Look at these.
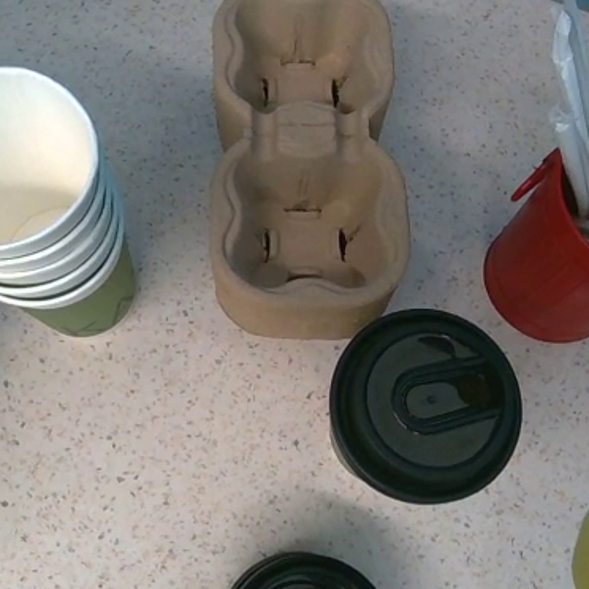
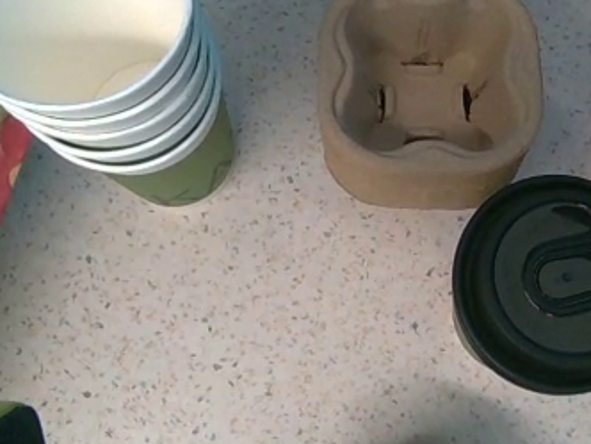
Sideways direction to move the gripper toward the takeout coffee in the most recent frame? right
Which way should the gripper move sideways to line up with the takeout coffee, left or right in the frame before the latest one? right
